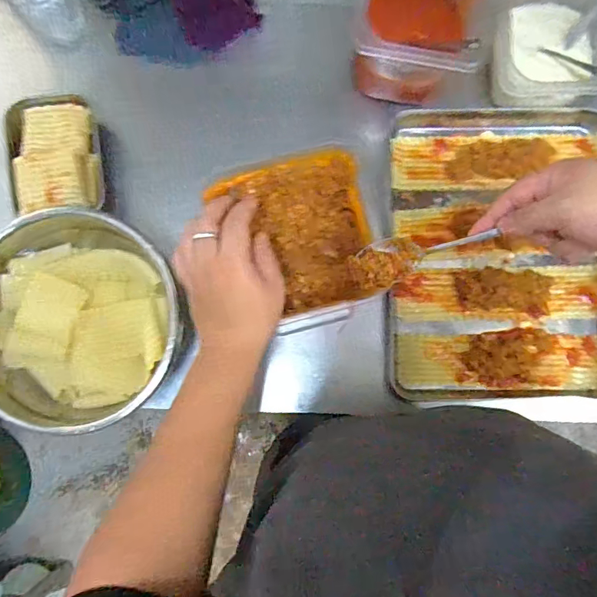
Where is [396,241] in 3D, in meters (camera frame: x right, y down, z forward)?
(0.095, -0.053, 0.460)

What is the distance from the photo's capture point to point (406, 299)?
65.1cm

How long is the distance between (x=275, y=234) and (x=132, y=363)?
0.26m

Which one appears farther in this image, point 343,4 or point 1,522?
point 1,522

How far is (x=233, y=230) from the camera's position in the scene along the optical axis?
0.43 meters

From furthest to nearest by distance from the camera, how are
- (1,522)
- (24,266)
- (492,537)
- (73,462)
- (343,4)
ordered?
(73,462)
(1,522)
(343,4)
(24,266)
(492,537)

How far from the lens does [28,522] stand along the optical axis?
122.6 cm

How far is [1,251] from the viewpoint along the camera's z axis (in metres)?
0.58

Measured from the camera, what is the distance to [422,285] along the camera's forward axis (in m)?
0.65

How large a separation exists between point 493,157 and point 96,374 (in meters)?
0.61

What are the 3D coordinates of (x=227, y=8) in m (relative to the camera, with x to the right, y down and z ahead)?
(-0.102, -0.406, 0.697)

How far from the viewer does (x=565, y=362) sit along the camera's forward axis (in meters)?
0.64

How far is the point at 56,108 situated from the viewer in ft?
2.16

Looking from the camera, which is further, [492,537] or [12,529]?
[12,529]

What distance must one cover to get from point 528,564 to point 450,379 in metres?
0.41

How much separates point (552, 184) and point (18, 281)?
0.61 metres

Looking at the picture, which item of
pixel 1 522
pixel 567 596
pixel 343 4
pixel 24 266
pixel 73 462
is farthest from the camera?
pixel 73 462

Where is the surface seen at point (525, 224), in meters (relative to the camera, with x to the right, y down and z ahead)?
(0.192, -0.061, 0.408)

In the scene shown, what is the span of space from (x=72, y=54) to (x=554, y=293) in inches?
30.02

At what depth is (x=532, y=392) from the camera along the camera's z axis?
64.1cm

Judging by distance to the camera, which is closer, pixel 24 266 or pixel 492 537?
pixel 492 537

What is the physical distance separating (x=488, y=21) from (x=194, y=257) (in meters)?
0.50

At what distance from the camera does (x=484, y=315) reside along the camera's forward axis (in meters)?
0.65
